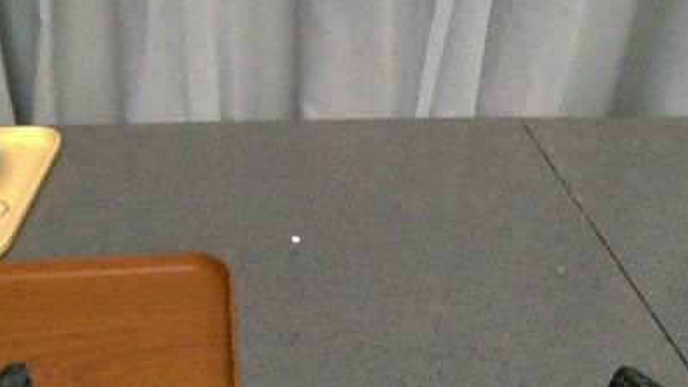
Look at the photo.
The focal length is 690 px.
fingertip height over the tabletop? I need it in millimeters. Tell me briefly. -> The tips are 238 mm up.
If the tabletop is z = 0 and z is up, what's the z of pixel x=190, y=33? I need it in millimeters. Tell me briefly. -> Its height is 101 mm.
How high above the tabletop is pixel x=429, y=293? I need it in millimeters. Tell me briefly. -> Its height is 0 mm.
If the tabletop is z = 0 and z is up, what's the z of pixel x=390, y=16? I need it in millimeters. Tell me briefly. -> Its height is 121 mm.
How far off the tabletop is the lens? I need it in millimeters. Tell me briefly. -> The camera is at 312 mm.
